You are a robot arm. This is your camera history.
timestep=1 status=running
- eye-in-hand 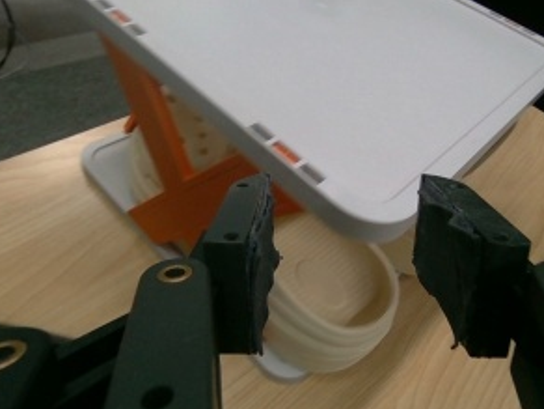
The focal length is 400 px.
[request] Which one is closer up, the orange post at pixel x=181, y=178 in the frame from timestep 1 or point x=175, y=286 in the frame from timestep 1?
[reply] Point x=175, y=286 in the frame from timestep 1
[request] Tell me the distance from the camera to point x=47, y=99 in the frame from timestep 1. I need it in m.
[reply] 1.347 metres
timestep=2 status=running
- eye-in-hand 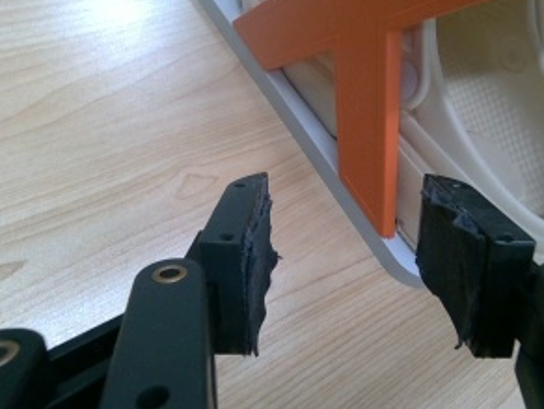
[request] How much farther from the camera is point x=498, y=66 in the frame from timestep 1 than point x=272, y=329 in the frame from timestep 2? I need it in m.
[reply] 0.061 metres
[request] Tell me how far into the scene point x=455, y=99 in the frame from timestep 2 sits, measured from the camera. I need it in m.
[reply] 0.196 metres
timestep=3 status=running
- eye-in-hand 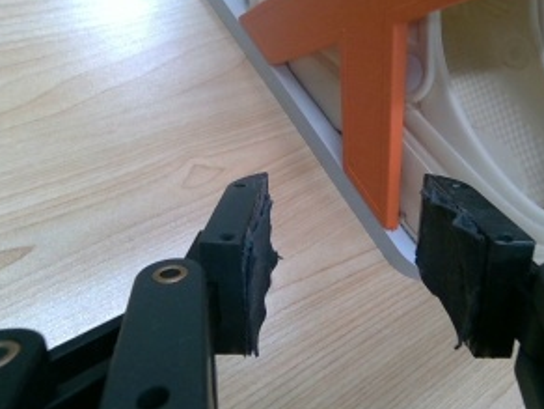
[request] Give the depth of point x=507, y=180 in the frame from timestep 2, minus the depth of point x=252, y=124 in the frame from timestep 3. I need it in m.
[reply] -0.036 metres
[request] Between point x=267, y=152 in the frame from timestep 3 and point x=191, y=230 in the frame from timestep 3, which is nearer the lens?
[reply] Point x=191, y=230 in the frame from timestep 3
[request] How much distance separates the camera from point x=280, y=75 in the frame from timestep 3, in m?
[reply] 0.217 metres
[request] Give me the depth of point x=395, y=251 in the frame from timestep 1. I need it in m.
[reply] 0.319 metres
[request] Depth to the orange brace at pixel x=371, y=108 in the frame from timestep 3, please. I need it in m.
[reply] 0.164 metres
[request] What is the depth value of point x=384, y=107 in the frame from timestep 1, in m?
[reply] 0.181 metres
